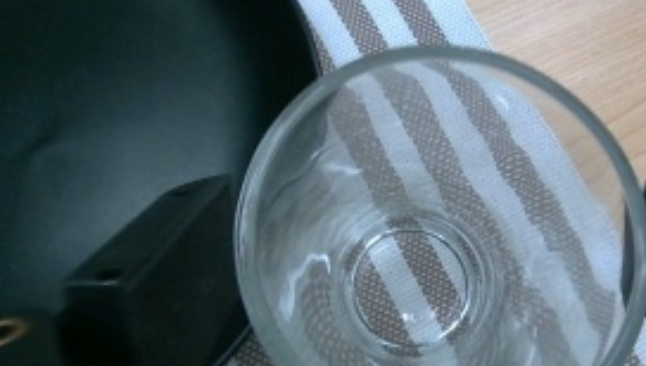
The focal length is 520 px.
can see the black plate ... yep
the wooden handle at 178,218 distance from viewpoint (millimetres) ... no wooden handle visible
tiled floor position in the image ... can't see any tiled floor
